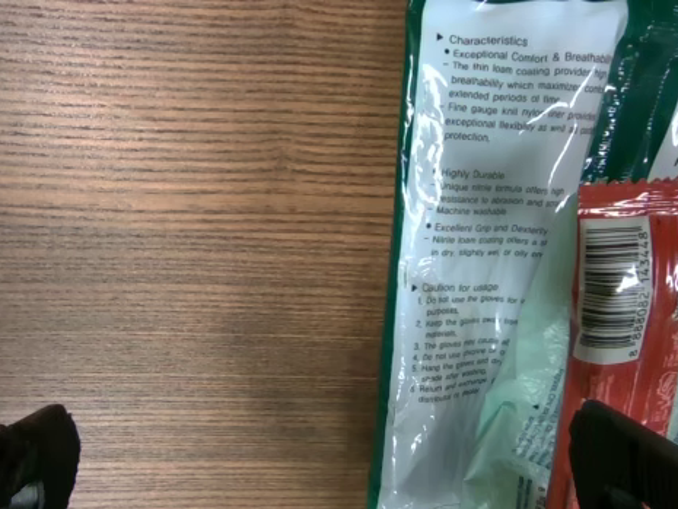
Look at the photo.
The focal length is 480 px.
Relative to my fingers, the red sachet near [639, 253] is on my right.
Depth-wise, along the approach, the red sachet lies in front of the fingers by 1.7 centimetres.
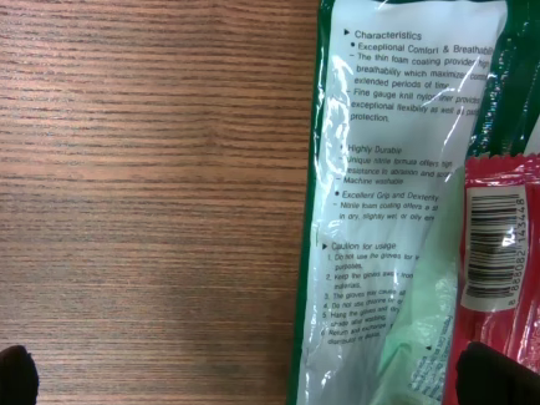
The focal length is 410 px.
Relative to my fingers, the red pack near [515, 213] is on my right.
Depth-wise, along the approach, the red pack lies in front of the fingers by 1.9 centimetres.
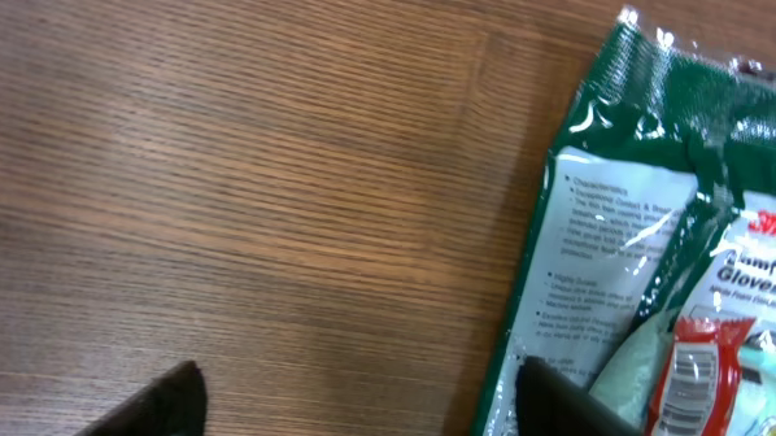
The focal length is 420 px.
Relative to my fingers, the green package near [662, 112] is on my right.
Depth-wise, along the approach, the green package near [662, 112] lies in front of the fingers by 8.3 centimetres.
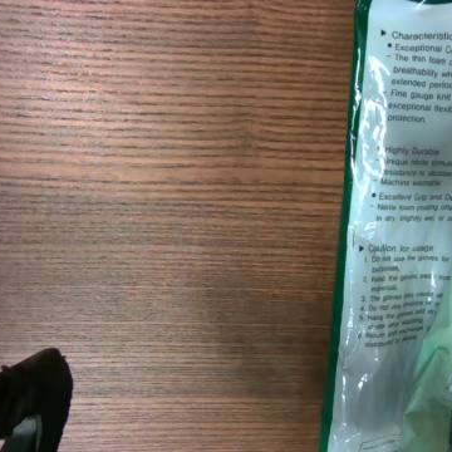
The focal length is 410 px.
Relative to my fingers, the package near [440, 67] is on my right.
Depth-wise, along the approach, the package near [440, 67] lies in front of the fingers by 6.3 centimetres.
